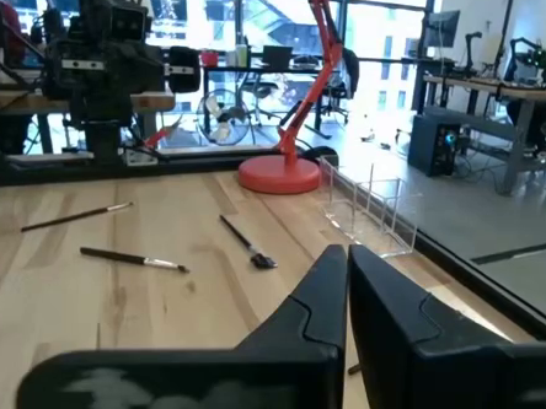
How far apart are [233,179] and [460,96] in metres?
3.766

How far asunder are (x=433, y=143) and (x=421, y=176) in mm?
309

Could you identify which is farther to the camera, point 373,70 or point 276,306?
point 373,70

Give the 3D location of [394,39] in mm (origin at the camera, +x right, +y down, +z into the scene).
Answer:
(1559, -2124, 4960)

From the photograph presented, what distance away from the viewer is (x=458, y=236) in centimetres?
235.6

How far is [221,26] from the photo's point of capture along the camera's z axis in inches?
172.97

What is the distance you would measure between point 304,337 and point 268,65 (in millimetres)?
4481

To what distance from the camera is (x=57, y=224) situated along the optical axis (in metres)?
0.547

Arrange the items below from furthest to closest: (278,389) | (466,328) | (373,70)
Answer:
(373,70)
(466,328)
(278,389)

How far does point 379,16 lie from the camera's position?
4.846 m

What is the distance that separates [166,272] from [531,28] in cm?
445.4

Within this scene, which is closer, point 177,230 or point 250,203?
point 177,230

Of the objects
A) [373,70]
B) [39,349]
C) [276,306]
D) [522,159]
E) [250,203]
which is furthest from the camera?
[373,70]

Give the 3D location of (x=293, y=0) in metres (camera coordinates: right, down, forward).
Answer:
(0.238, -2.353, 4.542)

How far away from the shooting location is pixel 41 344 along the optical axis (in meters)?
0.340

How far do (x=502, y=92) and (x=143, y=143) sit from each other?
2918 mm

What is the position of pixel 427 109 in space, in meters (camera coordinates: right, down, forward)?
(1.422, -0.874, 3.538)

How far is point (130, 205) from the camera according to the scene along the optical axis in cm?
60.8

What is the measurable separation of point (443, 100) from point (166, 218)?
3.771 metres

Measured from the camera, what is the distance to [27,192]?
645mm

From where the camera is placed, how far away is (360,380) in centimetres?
30.1

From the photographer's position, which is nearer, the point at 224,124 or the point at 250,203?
the point at 250,203

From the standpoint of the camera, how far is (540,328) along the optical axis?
1.103ft
